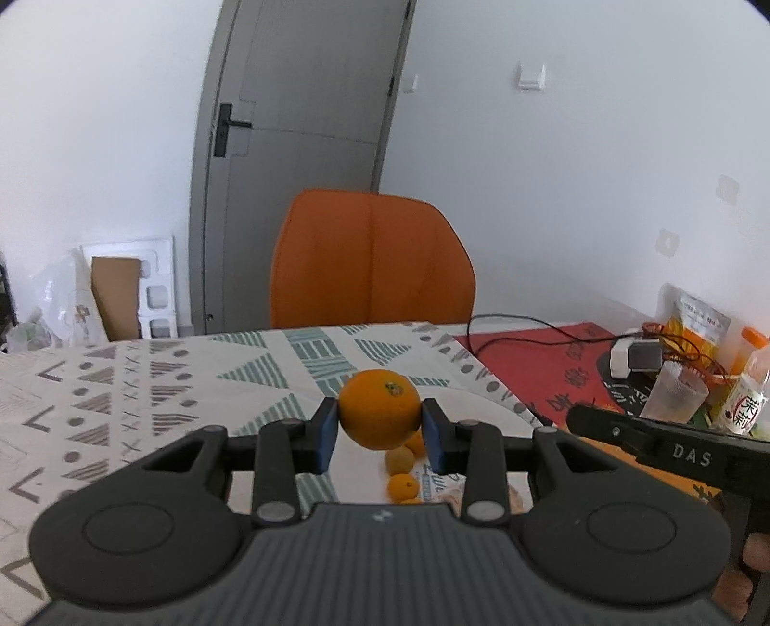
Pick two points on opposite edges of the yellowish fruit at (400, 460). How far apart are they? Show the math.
Actual span ≈ 2.6 cm
Endpoints: (384, 463), (416, 458)
Apparent span = √((416 − 384)² + (463 − 458)²) = 32 px
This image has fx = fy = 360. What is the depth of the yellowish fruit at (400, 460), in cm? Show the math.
Distance from the camera = focal length × actual span / apparent span = 360 × 2.6 / 32 = 29.2 cm
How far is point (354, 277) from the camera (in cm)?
74.7
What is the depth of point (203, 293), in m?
1.51
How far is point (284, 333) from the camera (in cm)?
46.4
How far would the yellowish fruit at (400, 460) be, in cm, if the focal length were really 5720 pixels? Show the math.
Distance from the camera = focal length × actual span / apparent span = 5720 × 2.6 / 32 = 464.8 cm
